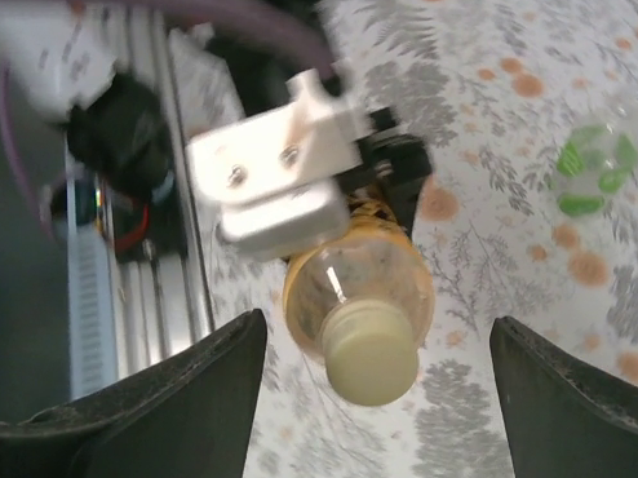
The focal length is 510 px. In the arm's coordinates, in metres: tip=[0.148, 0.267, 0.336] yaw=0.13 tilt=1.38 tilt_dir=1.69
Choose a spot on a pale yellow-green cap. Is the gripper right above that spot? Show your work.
Pale yellow-green cap: at (371, 353)
Where the gripper would land: (377, 337)
Offset right in the picture ≈ -0.002 m
Offset up in the picture ≈ -0.004 m
Picture right, in the arm's axes = (cos(yaw), sin(yaw)) = (cos(0.13), sin(0.13)) = (0.992, 0.130)
Picture up, in the arm's axes = (-sin(yaw), cos(yaw)) = (-0.130, 0.992)
Move = offset right × picture right + offset up × picture up = -0.002 × (0.992, 0.130) + (-0.004) × (-0.130, 0.992) = (-0.001, -0.004) m
Goal = tip + move = (0.148, 0.267) + (-0.001, -0.004) = (0.147, 0.263) m
Distance to move = √((-0.001)² + (-0.004)²) = 0.004 m
Lined up (within 0.02 m)? 0.004 < 0.02, so yes
